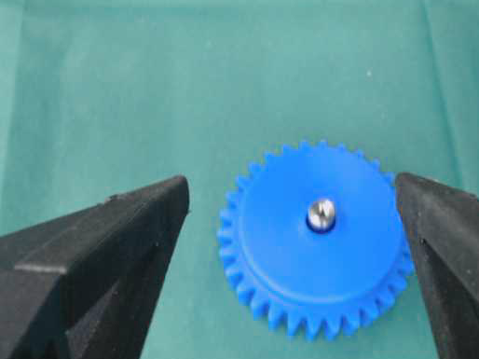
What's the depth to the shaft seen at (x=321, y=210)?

26.5 cm

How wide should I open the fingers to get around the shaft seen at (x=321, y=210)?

1.2 cm

